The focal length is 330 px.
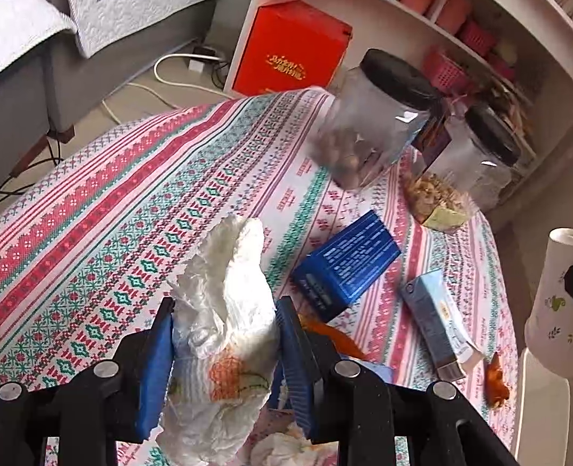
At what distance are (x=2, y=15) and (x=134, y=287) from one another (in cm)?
41.9

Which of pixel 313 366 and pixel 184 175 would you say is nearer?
pixel 313 366

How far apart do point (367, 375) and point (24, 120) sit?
0.662 metres

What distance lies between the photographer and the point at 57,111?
20.25 inches

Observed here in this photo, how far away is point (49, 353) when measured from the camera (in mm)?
181

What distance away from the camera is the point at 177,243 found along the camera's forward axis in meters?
0.278

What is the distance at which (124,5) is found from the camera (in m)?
0.501

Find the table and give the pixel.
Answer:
[63,247]

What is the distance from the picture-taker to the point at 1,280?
7.35 inches

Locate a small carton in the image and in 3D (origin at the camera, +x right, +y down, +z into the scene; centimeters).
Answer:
(437, 326), at (16.0, 9.5, 30.6)

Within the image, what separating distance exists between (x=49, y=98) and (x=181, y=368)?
64.8cm

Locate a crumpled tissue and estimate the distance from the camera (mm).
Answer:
(223,343), 99 mm

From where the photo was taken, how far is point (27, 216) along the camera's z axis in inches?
8.81

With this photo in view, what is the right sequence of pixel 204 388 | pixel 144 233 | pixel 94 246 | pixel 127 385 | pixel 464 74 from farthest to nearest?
pixel 464 74 → pixel 144 233 → pixel 94 246 → pixel 204 388 → pixel 127 385

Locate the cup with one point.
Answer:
[567, 301]

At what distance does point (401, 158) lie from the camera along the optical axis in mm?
519

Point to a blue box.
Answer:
(346, 271)

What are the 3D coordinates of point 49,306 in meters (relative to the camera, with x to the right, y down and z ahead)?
(-0.179, 0.059, 0.199)

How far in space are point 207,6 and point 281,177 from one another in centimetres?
91.7

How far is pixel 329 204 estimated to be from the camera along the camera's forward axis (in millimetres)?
389

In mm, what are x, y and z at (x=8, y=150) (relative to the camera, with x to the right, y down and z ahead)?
(-498, -153, 425)
